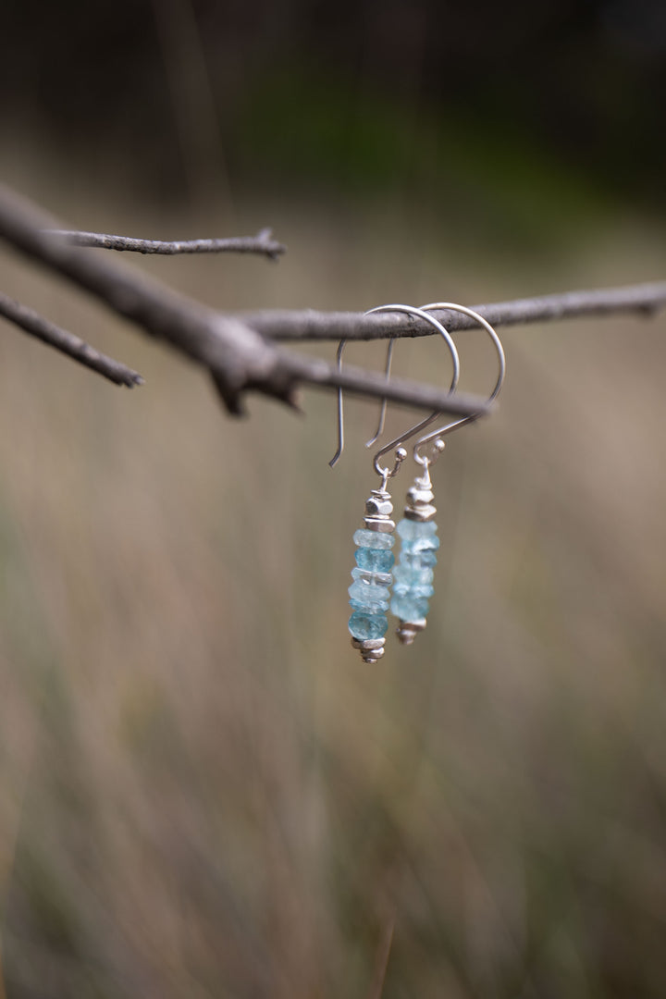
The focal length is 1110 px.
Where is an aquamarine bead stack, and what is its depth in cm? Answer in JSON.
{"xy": [414, 560], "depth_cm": 13.6}
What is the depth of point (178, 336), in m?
0.067
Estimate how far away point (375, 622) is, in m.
0.129
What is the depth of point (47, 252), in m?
0.066
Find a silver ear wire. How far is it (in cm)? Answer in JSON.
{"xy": [382, 411], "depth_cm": 14.3}
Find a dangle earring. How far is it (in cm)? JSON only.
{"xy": [379, 514], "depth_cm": 13.2}
